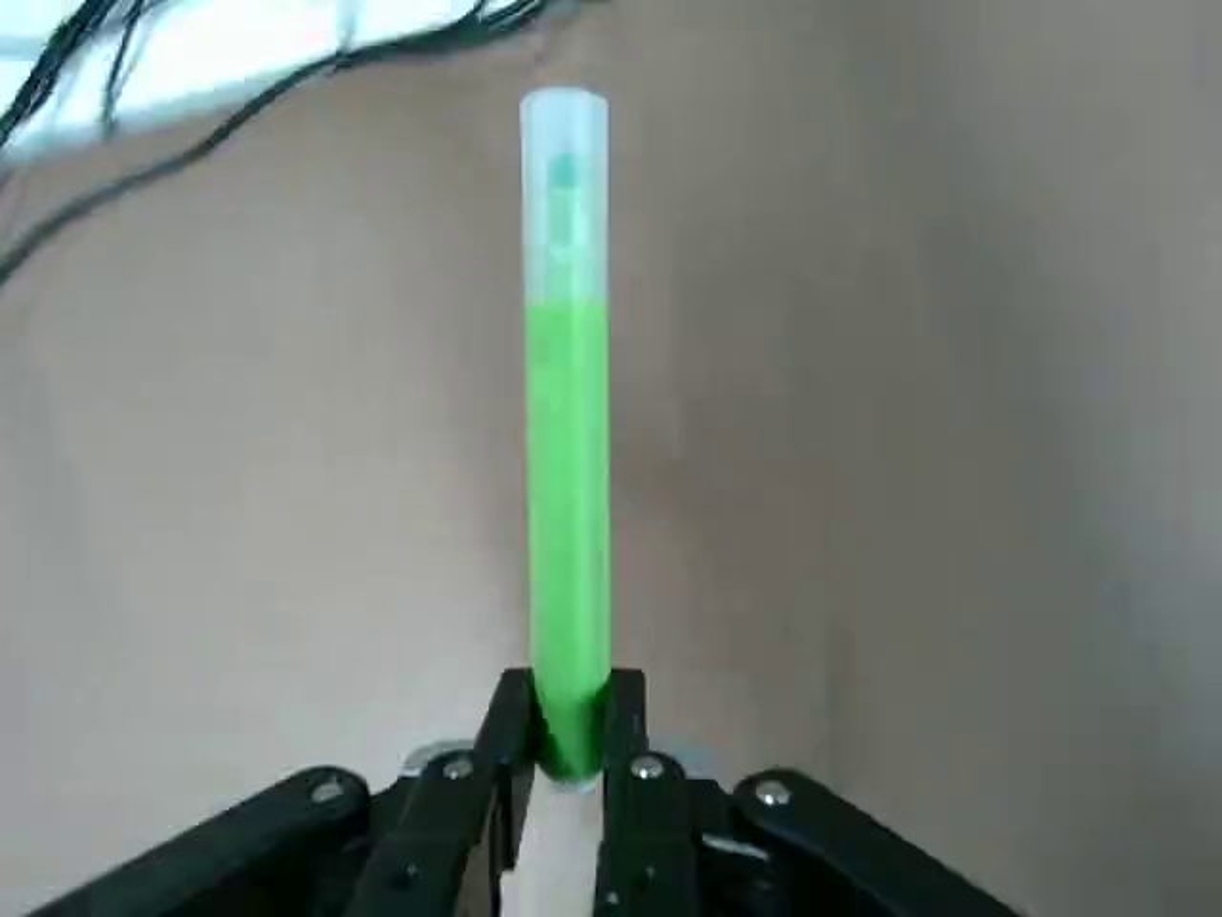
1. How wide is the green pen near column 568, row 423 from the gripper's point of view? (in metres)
0.015 metres
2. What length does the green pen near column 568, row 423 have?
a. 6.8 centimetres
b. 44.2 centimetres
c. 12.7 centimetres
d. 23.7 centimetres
c
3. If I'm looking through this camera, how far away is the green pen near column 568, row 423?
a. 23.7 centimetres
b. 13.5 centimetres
b
